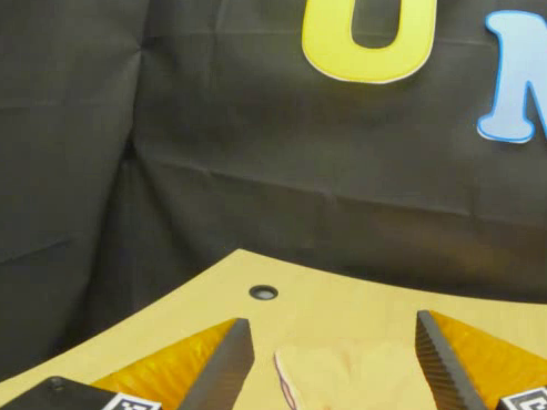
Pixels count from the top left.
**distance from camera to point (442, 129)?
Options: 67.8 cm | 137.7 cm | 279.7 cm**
67.8 cm

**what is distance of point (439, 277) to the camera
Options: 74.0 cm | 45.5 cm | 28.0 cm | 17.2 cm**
74.0 cm

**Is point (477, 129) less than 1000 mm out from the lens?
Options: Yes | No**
Yes

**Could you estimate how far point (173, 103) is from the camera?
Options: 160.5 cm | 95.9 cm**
95.9 cm

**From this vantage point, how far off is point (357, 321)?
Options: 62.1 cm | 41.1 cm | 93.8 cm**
62.1 cm

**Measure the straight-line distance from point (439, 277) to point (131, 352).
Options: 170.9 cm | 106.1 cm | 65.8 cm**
65.8 cm

